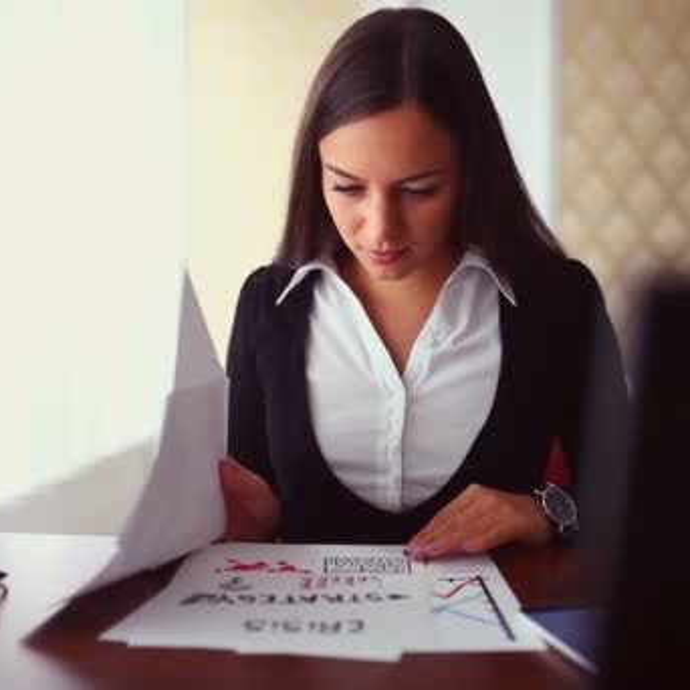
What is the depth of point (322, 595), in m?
0.827
